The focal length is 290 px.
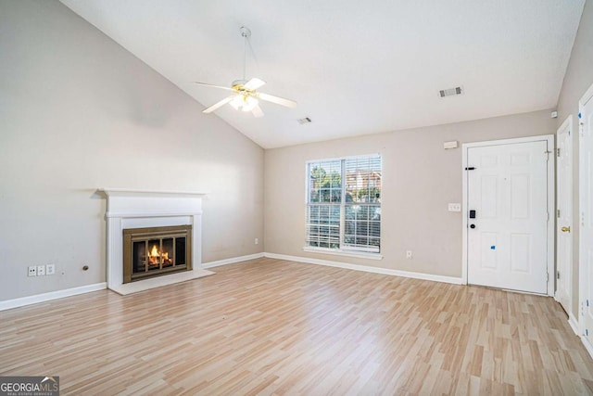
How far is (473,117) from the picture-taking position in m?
4.46

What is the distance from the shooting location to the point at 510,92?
3.83 meters

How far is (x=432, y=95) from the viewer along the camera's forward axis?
4133 millimetres

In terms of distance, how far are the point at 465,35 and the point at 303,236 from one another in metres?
4.50

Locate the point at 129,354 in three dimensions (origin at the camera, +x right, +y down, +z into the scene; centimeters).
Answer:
(-139, 131, 241)

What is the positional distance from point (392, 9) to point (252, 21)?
5.21ft

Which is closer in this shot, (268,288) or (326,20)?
(326,20)

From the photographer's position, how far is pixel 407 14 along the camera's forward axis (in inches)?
117

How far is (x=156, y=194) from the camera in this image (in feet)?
15.8

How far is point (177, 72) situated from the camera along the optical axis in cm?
478

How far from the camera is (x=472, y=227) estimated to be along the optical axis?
14.7ft

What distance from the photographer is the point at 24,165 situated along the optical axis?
357cm

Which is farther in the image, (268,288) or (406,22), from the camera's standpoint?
(268,288)

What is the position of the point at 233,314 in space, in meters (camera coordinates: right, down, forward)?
(-0.72, 1.34, 3.32)

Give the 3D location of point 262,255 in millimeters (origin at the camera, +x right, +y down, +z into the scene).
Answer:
(-813, 1380, 6957)

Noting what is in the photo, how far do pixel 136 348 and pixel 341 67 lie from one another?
12.8 feet

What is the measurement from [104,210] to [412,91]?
4803 millimetres

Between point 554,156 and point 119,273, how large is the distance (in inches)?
252

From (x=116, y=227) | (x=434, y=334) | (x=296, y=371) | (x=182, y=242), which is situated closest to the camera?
(x=296, y=371)

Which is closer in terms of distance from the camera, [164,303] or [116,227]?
[164,303]

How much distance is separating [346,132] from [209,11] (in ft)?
10.2

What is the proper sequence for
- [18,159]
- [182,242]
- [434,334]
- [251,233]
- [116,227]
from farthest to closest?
[251,233], [182,242], [116,227], [18,159], [434,334]

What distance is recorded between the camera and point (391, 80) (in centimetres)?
396
